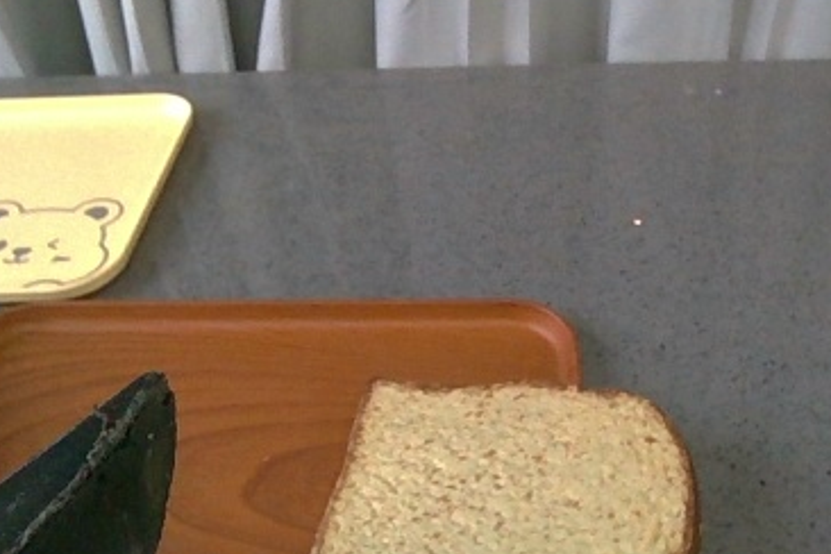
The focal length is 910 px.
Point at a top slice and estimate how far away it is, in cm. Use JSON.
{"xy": [502, 516], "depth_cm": 34.1}
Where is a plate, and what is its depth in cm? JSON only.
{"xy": [271, 375], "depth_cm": 43.7}
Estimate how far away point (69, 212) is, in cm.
55.7
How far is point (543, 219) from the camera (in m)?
0.544
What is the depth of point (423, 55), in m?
0.708
